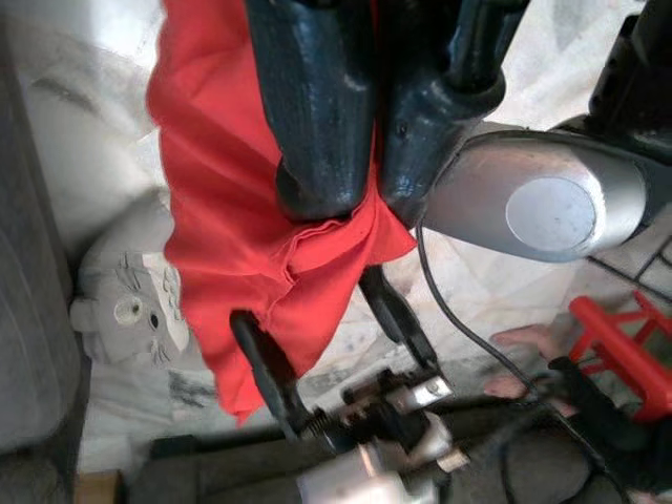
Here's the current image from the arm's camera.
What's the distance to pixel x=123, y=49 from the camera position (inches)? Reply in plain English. It's about 27.6 in away.
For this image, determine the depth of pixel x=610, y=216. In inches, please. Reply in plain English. Around 10.1 in.
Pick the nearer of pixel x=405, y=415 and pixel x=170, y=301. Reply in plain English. Going with pixel x=405, y=415.
